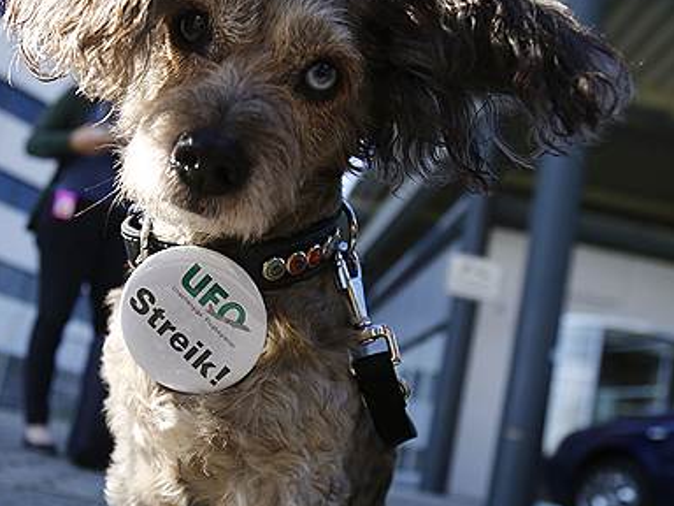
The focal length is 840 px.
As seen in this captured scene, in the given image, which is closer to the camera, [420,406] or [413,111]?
[413,111]

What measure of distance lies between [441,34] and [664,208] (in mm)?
19547

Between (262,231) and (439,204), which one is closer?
(262,231)

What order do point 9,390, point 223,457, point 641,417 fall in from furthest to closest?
point 9,390
point 641,417
point 223,457

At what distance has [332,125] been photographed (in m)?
1.77

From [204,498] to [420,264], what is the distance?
19.0m

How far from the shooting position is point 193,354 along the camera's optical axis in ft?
4.84

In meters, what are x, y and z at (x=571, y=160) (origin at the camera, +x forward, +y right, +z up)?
(9.64, 2.51, 0.98)

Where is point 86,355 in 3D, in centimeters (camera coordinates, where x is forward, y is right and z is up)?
(515, -157, -64)

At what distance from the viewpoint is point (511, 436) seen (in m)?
9.27

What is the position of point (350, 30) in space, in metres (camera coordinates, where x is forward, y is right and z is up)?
(1.79, 0.02, 0.45)

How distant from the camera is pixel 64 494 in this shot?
3481 millimetres

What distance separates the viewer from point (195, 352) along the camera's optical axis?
1.47 m

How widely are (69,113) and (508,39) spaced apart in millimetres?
3579

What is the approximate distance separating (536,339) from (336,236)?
804 cm

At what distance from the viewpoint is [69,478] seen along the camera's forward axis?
3.98 m

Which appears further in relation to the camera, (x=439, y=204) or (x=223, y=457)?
(x=439, y=204)

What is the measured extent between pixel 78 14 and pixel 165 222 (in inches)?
18.7

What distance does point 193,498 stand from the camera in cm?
156

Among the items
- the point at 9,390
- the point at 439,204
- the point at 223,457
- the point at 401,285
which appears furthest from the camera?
the point at 401,285

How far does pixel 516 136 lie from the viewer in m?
1.80

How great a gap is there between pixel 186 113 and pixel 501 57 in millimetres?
612

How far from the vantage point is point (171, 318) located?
150 cm
